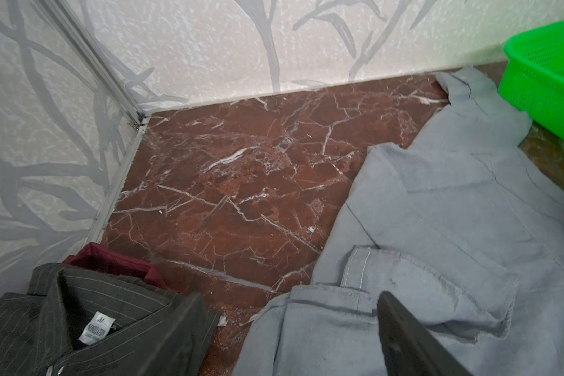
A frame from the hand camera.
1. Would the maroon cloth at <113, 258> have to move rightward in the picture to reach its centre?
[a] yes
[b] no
a
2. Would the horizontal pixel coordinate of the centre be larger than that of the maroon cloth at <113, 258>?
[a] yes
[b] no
a
